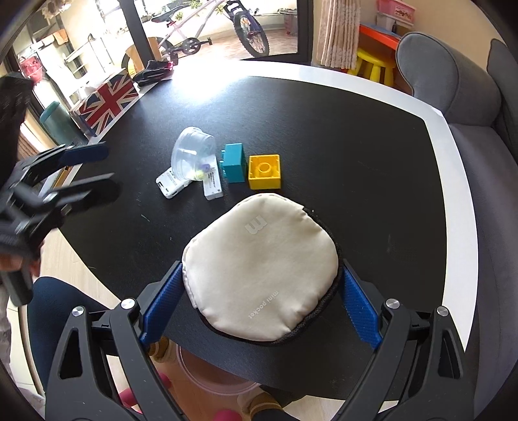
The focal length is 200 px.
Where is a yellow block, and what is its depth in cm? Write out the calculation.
Pixel: (263, 167)
Opposite edges: (248, 173), (280, 171)
Size in pixels = √((280 − 248)² + (173 − 171)²) = 32 px
True size ≈ 3.3 cm
Distance = focal length × true size ÷ size in pixels = 200 × 3.3 ÷ 32 = 20.6 cm
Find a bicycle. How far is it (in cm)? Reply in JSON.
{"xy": [259, 47], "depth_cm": 125.5}
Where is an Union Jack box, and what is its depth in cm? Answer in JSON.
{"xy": [116, 94], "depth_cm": 33.3}
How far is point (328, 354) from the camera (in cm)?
13.3
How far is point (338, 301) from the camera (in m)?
0.154
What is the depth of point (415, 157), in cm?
21.8
